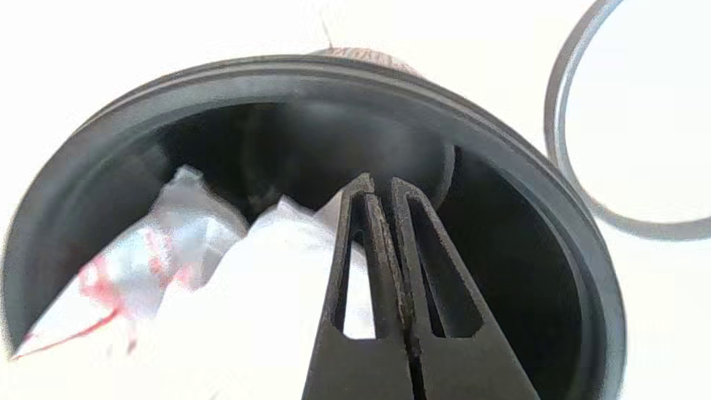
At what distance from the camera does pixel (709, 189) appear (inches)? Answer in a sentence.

Looking through the camera, pixel (709, 189) is about 16.2 in away.

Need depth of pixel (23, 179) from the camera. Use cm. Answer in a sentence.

Pixel (23, 179) lies at roughly 43.9 cm from the camera.

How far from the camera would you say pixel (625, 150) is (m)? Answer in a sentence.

The distance from the camera to pixel (625, 150) is 0.401 m.

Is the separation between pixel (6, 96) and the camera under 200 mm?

No.

